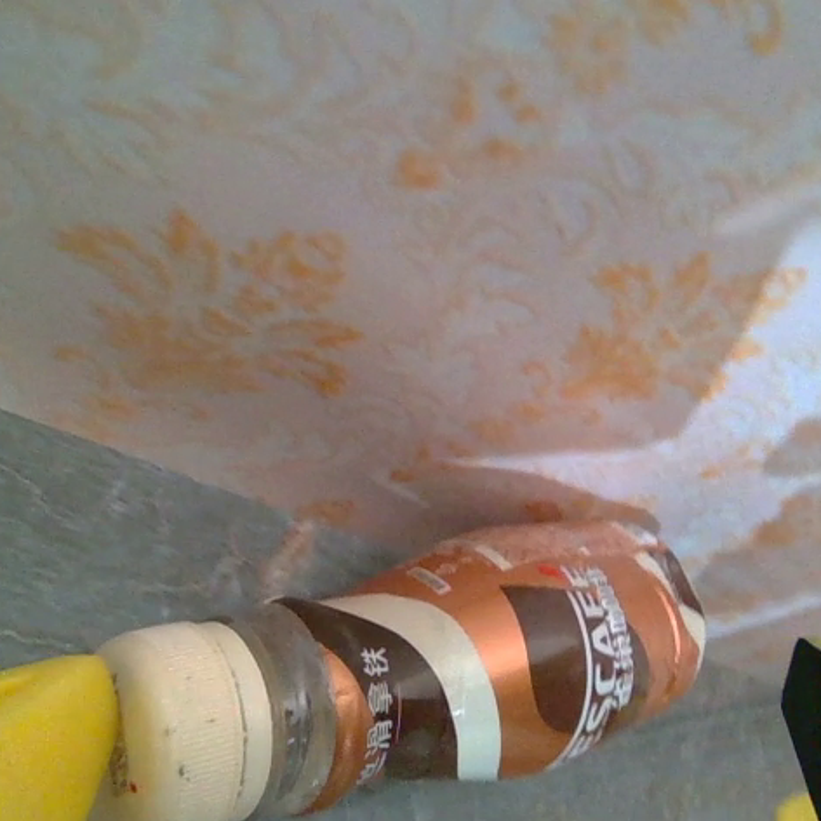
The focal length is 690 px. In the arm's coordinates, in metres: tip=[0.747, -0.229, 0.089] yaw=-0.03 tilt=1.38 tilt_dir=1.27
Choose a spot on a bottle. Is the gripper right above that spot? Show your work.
Bottle: at (487, 660)
Going straight down, the gripper lands at: (326, 711)
Error right in the picture ≈ 0.030 m
Error up in the picture ≈ 0.017 m
Picture right, in the arm's axes = (cos(yaw), sin(yaw)) = (cos(-0.03), sin(-0.03)) = (1.000, -0.030)
Picture up, in the arm's axes = (-sin(yaw), cos(yaw)) = (0.030, 1.000)
Move = error right × picture right + error up × picture up = 0.030 × (1.000, -0.030) + 0.017 × (0.030, 1.000) = (0.031, 0.016) m
New position = tip + move = (0.747, -0.229) + (0.031, 0.016) = (0.778, -0.213) m
Distance to move = √(0.031² + 0.016²) = 0.035 m
Lined up (within 0.02 m)? 0.035 ≥ 0.02, so no
